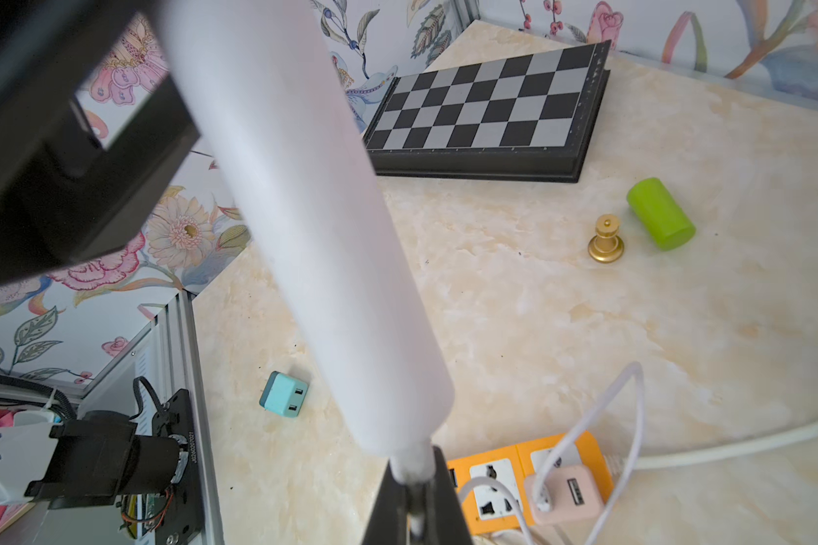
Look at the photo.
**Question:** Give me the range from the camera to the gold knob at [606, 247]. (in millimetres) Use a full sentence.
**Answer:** The distance from the camera to the gold knob at [606, 247] is 298 millimetres.

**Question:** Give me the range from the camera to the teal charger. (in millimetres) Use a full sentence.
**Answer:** The distance from the camera to the teal charger is 395 millimetres.

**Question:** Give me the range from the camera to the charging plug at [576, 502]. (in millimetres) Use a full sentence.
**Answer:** The distance from the camera to the charging plug at [576, 502] is 190 millimetres.

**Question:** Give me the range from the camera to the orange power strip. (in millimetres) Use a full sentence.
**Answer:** The distance from the camera to the orange power strip is 250 millimetres.

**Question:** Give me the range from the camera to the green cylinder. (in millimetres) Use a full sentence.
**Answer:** The distance from the camera to the green cylinder is 272 millimetres.

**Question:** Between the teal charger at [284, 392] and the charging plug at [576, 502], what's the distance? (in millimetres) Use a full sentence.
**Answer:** The segment joining the teal charger at [284, 392] and the charging plug at [576, 502] has a length of 322 millimetres.

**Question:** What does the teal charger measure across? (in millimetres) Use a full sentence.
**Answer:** The teal charger is roughly 50 millimetres across.

